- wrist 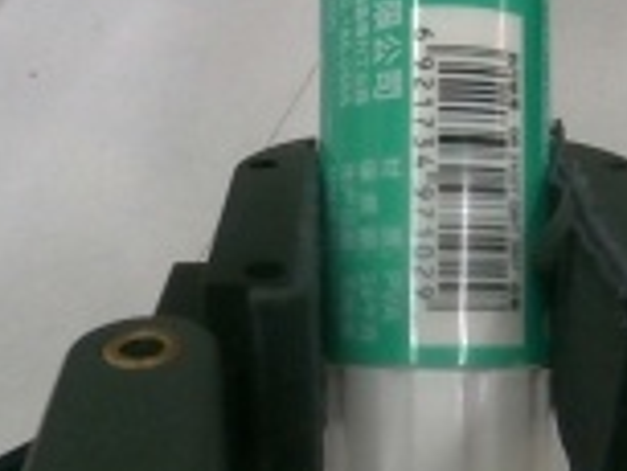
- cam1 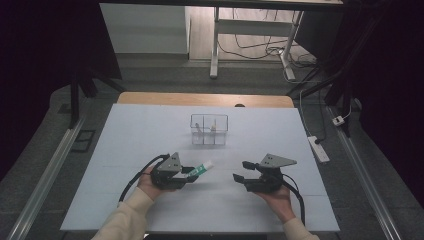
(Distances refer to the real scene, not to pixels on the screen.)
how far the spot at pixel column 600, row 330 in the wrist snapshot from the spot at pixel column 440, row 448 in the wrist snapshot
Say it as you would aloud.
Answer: two centimetres
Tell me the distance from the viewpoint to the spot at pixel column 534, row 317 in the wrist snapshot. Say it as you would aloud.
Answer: nine centimetres
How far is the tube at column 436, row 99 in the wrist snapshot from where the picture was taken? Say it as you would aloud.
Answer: eight centimetres
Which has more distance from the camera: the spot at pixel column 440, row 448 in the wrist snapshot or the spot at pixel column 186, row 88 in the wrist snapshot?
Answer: the spot at pixel column 186, row 88 in the wrist snapshot
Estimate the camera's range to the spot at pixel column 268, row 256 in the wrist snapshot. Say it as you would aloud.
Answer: eight centimetres
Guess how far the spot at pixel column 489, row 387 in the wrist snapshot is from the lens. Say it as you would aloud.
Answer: eight centimetres
